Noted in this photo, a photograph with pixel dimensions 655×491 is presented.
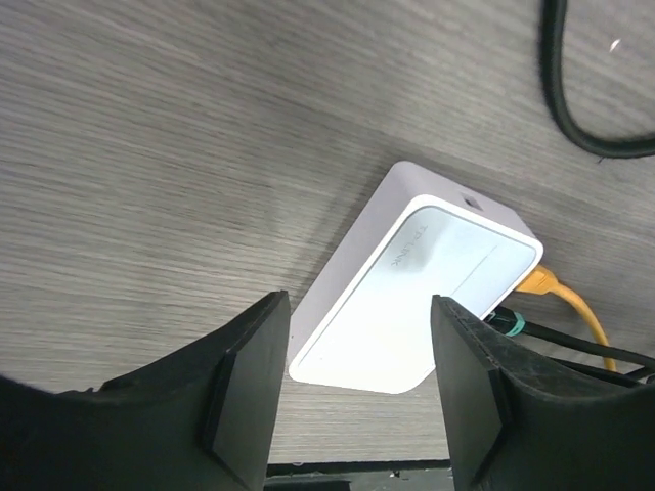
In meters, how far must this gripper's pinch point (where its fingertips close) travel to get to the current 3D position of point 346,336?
0.03

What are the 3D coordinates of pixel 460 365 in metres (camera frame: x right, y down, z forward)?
(0.032, 0.029, 0.103)

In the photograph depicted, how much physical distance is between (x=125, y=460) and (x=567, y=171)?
17.7 cm

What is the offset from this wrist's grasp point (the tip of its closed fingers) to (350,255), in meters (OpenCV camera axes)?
(-0.001, -0.015, 0.015)

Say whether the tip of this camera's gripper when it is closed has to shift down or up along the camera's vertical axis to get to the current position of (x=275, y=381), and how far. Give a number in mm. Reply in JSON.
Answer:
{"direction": "down", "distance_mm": 21}

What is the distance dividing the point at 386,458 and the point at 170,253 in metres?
0.24

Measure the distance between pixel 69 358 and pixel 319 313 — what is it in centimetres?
10.8

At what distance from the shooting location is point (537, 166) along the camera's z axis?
0.547ft

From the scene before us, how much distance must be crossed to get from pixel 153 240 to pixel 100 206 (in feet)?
0.07

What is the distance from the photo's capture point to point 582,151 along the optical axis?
166 mm

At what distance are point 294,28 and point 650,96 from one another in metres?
0.13

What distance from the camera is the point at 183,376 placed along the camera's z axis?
80 mm

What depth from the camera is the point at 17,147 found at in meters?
0.13

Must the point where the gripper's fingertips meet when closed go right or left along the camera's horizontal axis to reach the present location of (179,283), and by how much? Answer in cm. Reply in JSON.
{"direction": "left", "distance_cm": 6.7}

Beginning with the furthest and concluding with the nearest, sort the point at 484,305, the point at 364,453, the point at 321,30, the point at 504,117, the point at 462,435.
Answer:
the point at 364,453
the point at 484,305
the point at 504,117
the point at 321,30
the point at 462,435

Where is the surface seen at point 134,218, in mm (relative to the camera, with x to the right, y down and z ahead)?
(-64, -9, 153)

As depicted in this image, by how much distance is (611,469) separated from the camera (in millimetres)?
45

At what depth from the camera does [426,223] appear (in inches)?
5.67

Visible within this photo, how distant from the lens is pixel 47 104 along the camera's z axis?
12.6 centimetres

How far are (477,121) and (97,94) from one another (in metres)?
0.12

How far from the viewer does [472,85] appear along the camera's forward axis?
14.1cm

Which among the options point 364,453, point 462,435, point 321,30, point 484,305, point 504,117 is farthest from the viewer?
point 364,453

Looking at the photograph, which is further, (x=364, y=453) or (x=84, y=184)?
(x=364, y=453)

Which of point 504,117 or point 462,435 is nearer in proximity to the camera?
point 462,435

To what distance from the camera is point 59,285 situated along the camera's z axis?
16.7 centimetres

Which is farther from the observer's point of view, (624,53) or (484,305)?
(484,305)

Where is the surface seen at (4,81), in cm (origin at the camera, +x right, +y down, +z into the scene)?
(-8.3, -4.2, 12.1)
